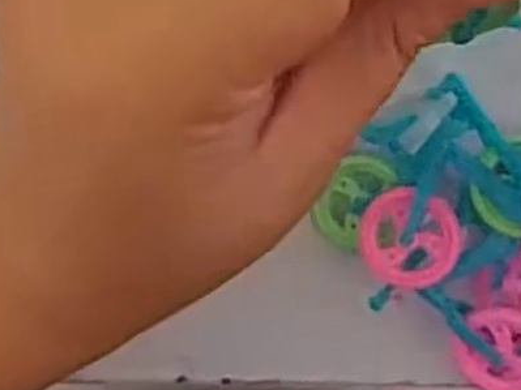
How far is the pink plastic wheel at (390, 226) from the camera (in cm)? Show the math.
Endpoints: (357, 238), (464, 238)
True size: about 3.2 cm
Size in the image = 464 - 357 = 107 px
Focal length: about 930 px
Depth = focal length * true size / size in the image = 930 * 3.2 / 107 = 27.8 cm
